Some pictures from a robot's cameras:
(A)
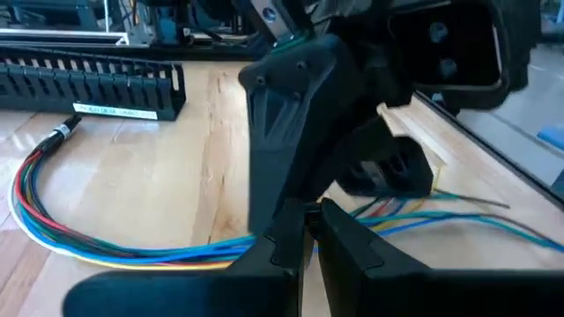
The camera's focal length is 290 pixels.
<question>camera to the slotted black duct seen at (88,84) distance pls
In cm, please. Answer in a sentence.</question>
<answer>It's 28.8 centimetres away.</answer>
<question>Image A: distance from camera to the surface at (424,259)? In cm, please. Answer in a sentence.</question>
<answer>That's 19.8 centimetres.</answer>
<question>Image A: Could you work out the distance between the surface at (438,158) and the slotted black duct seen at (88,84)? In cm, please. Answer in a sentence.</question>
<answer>I get 36.9 centimetres.</answer>
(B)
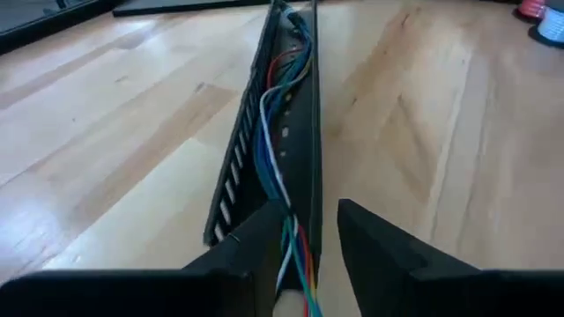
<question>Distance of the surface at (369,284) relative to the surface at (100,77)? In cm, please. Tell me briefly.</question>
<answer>About 37.9 centimetres, straight-line.</answer>
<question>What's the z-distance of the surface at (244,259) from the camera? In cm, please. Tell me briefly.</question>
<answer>About 6.1 centimetres.</answer>
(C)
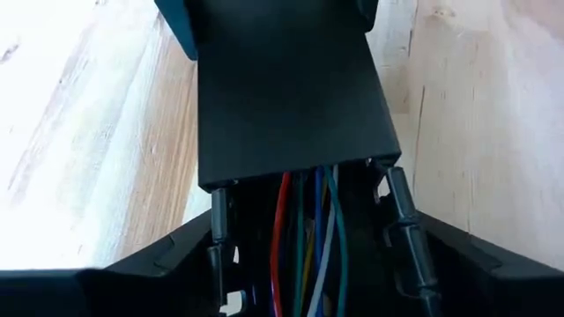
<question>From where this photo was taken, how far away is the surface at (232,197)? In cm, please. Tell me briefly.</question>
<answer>9.0 centimetres from the camera.</answer>
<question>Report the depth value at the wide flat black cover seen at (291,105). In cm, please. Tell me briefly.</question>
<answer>Approximately 9.6 centimetres.</answer>
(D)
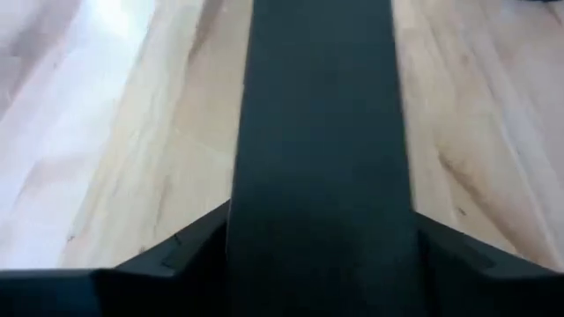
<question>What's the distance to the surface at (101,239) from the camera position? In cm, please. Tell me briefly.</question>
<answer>Around 18.0 centimetres.</answer>
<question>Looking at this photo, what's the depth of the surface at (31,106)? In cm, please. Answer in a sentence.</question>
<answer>It's roughly 23.6 centimetres from the lens.</answer>
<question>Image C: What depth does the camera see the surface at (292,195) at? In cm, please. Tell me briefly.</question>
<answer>9.9 centimetres.</answer>
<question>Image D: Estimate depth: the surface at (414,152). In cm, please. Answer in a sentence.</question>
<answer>I'd estimate 20.0 centimetres.</answer>
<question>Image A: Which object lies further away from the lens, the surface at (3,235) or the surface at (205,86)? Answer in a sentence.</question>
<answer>I think the surface at (205,86).</answer>
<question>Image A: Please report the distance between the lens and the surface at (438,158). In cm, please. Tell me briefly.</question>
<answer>Estimated at 29.7 centimetres.</answer>
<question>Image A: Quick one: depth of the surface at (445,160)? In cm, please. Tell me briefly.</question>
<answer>Somewhere near 29.5 centimetres.</answer>
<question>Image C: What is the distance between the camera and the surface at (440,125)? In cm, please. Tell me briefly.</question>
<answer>14.9 centimetres or so.</answer>
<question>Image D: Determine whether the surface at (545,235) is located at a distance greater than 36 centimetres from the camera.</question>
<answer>nope</answer>
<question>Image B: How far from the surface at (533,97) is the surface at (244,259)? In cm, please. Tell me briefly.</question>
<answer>Just about 32.9 centimetres.</answer>
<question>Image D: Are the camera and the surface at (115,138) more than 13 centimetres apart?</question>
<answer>yep</answer>
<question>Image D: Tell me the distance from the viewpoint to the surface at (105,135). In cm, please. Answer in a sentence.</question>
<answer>The camera is 22.0 centimetres from the surface at (105,135).</answer>
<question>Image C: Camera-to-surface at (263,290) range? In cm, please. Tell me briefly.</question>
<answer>9.4 centimetres.</answer>
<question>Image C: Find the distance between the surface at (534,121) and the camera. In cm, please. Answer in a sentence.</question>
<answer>It's about 14.4 centimetres away.</answer>
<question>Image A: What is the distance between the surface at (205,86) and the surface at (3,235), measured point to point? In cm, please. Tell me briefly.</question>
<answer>About 27.4 centimetres.</answer>
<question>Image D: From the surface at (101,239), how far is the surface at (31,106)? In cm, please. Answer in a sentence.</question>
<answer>The distance is about 14.6 centimetres.</answer>
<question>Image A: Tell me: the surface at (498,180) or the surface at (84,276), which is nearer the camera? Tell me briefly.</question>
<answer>The surface at (84,276), I think.</answer>
